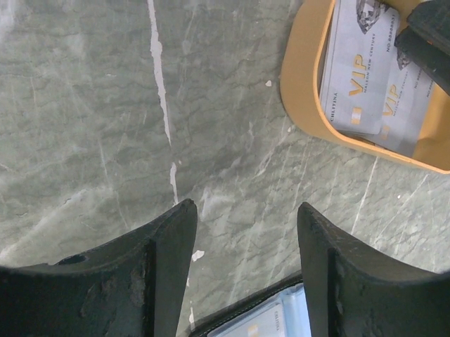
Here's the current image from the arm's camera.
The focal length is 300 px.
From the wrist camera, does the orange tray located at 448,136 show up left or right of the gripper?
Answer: Right.
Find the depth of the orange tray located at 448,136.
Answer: 27.2 cm.
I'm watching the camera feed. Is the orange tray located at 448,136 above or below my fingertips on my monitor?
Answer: Above.
